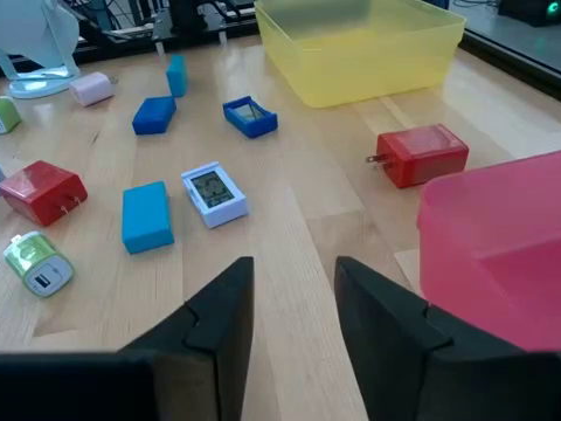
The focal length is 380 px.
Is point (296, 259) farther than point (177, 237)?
No

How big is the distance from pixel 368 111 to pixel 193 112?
0.200 m

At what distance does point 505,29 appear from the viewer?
9.589 feet

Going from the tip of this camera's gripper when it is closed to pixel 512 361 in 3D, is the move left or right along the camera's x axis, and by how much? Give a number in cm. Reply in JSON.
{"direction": "right", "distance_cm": 2.0}

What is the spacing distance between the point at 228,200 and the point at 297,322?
11.0 centimetres

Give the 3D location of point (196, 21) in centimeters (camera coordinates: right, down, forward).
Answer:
(-14.1, -31.8, 63.3)

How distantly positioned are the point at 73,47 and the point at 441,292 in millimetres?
600

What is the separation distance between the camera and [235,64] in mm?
552

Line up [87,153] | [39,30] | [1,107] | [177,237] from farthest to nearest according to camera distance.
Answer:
[39,30], [1,107], [87,153], [177,237]

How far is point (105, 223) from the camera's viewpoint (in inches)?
12.00

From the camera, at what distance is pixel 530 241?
0.834 ft

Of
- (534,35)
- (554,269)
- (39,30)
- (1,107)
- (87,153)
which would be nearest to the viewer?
(554,269)

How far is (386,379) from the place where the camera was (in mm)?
75

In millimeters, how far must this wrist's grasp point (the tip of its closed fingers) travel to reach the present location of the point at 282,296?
134

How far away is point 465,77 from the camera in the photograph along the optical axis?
453 mm

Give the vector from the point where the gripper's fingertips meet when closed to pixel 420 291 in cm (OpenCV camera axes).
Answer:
(7.9, 3.1, 12.4)

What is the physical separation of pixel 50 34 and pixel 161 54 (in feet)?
0.544

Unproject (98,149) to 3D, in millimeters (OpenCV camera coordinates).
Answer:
(-196, -66, 400)

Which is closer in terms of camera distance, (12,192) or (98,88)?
(12,192)

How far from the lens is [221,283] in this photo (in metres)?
0.085

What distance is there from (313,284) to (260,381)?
7.0 cm

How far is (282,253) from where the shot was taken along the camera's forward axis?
0.875 feet

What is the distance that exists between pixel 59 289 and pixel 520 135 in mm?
401

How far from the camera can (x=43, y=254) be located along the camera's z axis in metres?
0.241

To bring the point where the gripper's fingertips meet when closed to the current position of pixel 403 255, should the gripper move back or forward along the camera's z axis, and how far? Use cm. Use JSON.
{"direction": "forward", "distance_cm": 14.7}

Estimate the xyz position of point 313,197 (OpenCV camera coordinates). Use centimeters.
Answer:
(2.6, -1.1, 31.0)

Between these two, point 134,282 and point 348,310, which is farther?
point 134,282
